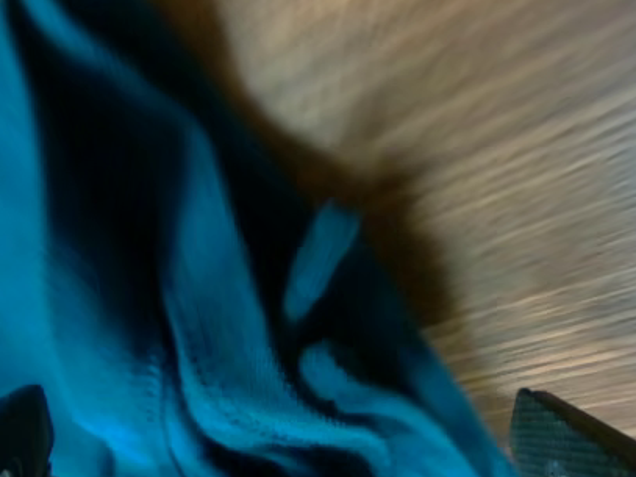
Measured from the camera, the surface at (463, 440) is 4.9 inches away.
Along the camera's viewing axis, the surface at (21, 369) is 6.2 inches out.
Along the camera's viewing axis, the surface at (246, 114) is 4.2 inches out.
From where the picture was taken, the surface at (488, 213) is about 4.1 inches away.
The scene depth at the surface at (561, 235) is 4.1 inches.
